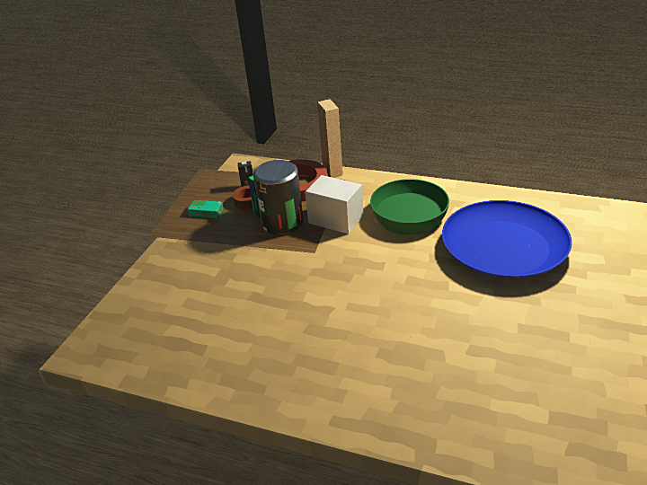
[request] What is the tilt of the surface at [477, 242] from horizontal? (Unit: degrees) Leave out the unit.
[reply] 0
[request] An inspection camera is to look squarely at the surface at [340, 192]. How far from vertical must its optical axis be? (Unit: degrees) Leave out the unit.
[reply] 0
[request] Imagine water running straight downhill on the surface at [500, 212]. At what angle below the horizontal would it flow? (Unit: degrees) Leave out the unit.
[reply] 34
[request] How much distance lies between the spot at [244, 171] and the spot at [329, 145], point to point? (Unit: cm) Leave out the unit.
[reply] 16.4
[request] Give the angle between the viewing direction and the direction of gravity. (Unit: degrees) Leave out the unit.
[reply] 53
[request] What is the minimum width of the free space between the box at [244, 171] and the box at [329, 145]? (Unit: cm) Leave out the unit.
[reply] 13.8
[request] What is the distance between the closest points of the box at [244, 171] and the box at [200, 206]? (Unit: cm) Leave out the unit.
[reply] 6.2
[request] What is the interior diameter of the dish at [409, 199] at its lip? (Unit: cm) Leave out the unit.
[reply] 13.0
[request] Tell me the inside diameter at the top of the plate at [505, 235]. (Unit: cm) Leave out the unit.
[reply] 19.1
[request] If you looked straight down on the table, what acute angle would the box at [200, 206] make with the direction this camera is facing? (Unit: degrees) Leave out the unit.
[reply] 74
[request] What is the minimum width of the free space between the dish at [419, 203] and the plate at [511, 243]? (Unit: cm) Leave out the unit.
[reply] 1.1
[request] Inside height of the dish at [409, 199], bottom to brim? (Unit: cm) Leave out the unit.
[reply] 2.5
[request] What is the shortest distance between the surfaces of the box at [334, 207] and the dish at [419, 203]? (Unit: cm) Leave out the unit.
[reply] 1.3
